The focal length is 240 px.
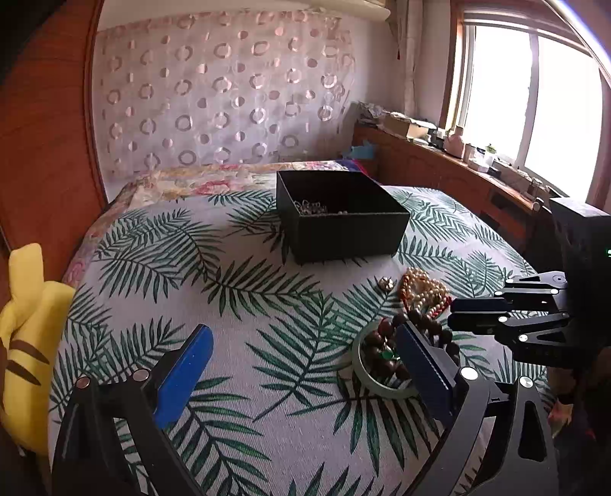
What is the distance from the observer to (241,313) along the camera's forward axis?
0.612ft

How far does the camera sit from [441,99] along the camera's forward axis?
1.487 meters

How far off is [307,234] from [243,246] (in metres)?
0.081

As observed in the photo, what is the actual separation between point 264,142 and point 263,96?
43.1 cm

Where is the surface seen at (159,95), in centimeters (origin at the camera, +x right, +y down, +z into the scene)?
(-118.1, -126.6, 133.8)

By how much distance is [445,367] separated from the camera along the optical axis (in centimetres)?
6.8

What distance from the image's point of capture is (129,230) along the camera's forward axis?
26.9 cm

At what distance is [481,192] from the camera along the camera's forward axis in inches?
41.88

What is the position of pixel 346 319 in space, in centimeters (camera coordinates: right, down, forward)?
(3.5, 6.0, 19.1)

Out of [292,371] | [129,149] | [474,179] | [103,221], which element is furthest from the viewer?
[129,149]

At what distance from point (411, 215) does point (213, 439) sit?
393 millimetres

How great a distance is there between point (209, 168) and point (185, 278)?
1251 mm

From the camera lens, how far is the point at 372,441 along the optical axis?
0.108 m

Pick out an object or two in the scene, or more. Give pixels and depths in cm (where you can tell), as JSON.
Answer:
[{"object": "yellow plush toy", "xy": [22, 329]}, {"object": "pale green bangle", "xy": [374, 384]}, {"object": "sheer dotted curtain", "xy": [221, 99], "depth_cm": 158.4}, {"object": "black open box", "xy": [344, 225], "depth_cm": 22.4}]

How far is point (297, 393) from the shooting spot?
13.6 centimetres

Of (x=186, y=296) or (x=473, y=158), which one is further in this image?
(x=473, y=158)

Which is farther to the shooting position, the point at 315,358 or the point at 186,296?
the point at 186,296

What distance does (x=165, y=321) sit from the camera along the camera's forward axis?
0.550ft
